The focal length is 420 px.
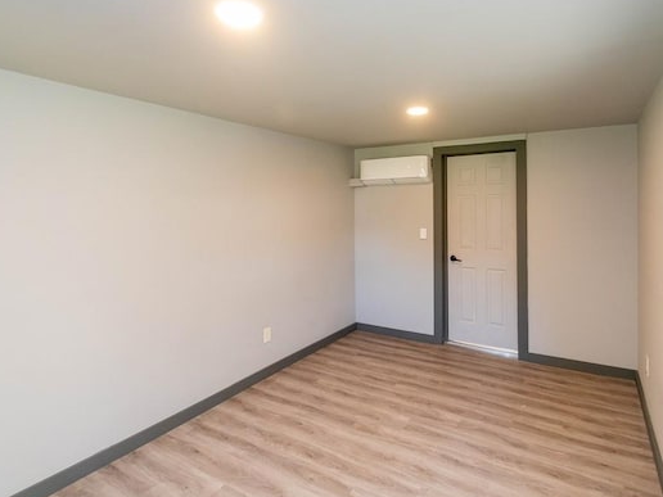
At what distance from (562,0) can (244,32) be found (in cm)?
116

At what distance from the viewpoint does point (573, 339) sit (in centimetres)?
365

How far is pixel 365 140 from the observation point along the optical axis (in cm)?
421

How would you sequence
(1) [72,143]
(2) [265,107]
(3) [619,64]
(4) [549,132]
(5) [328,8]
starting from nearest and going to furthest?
1. (5) [328,8]
2. (3) [619,64]
3. (1) [72,143]
4. (2) [265,107]
5. (4) [549,132]

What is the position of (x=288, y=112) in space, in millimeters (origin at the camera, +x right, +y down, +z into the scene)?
(-298, -959, 2960)

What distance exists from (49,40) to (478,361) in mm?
3906

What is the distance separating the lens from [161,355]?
2840 millimetres

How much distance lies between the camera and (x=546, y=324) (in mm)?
3785

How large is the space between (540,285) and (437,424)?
1.79 meters

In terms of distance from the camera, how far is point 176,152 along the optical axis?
2.90 metres

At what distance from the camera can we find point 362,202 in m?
4.85

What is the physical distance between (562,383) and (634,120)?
218 cm

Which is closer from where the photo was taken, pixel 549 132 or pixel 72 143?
pixel 72 143

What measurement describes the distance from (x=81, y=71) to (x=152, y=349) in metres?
1.67

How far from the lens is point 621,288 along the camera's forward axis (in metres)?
3.39

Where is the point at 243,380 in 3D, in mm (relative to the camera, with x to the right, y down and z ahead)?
(-712, 1082, 3462)

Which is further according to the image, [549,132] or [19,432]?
[549,132]

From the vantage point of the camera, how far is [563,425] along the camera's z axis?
2724mm

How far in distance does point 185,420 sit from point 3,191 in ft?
5.92

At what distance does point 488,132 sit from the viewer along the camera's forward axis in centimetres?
374

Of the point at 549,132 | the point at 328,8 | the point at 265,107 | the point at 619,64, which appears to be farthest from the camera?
the point at 549,132

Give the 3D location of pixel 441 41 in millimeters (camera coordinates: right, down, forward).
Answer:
(459, -860, 1709)

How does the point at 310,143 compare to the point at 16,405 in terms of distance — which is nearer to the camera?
the point at 16,405
